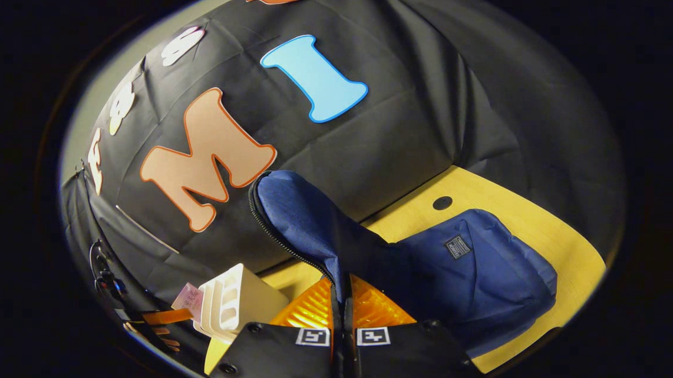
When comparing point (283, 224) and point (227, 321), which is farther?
point (227, 321)

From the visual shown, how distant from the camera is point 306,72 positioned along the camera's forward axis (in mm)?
369

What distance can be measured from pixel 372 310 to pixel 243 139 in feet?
1.51

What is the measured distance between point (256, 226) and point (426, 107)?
0.61m

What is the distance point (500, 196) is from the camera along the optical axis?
0.32m

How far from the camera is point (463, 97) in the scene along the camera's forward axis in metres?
0.40

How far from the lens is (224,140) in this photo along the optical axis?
40.0cm

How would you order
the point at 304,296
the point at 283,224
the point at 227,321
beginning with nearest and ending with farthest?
the point at 304,296
the point at 283,224
the point at 227,321

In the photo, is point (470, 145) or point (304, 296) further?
point (470, 145)

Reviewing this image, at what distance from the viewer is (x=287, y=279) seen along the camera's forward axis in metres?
0.58

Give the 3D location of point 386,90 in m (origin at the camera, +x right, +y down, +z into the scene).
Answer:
(0.119, -0.274, 0.393)

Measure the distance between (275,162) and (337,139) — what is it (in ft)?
0.53

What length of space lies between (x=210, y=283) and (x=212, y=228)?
24.0cm

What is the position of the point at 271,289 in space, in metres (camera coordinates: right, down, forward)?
(-0.195, 0.333, 0.460)

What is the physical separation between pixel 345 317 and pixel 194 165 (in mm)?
524

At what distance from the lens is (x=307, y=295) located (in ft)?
0.34

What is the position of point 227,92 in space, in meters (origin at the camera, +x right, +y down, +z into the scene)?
(-0.277, -0.279, 0.361)

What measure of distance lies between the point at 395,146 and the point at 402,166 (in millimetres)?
65

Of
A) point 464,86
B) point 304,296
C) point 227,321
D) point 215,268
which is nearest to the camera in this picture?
point 304,296

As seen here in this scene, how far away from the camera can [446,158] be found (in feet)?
1.59

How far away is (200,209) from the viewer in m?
0.44

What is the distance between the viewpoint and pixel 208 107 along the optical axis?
36.1 centimetres
